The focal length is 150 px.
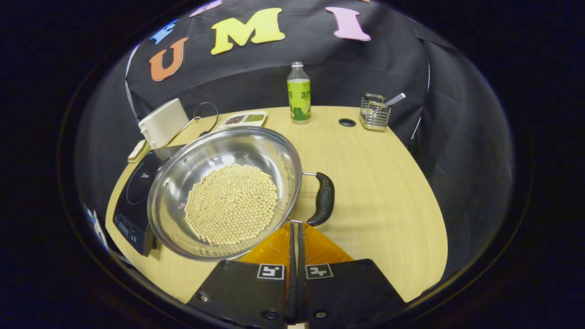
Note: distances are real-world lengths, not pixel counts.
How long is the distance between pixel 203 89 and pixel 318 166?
740 millimetres

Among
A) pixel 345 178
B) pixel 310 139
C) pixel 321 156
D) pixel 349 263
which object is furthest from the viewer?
pixel 310 139

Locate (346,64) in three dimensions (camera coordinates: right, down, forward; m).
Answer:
(0.241, -0.530, 0.475)

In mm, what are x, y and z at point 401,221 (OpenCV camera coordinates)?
(182, 102, 182)

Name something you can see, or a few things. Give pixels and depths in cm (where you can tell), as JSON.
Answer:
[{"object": "induction cooktop", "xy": [132, 192]}, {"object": "pot", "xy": [224, 192], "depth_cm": 24.6}]

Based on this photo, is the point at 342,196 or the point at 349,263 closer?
the point at 349,263

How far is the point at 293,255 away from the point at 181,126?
2.395ft

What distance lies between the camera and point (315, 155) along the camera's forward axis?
320 millimetres

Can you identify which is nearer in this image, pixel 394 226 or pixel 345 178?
pixel 394 226

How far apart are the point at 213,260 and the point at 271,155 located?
213 mm

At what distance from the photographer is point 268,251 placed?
0.300 ft

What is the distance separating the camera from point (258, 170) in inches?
10.73

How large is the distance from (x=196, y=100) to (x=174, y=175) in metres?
0.629

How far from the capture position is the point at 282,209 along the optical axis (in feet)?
0.684

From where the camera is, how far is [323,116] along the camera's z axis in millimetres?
461

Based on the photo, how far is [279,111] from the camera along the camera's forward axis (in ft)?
1.697

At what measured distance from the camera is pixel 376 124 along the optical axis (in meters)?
0.364

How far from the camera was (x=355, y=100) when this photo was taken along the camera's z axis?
24.00 inches
